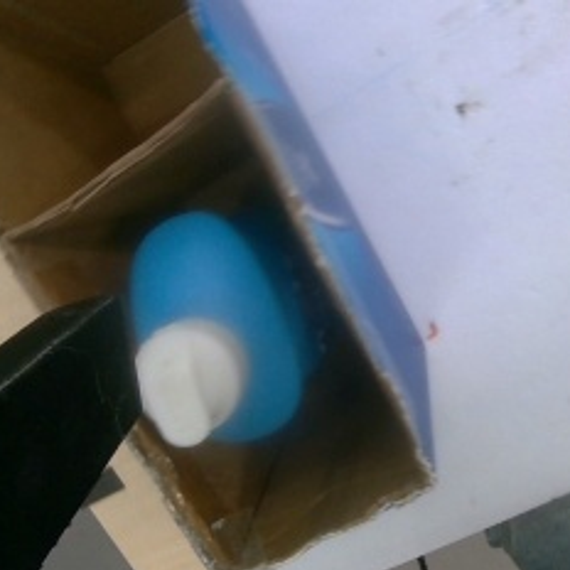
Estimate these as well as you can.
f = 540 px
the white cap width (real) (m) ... 0.03
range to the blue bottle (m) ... 0.15
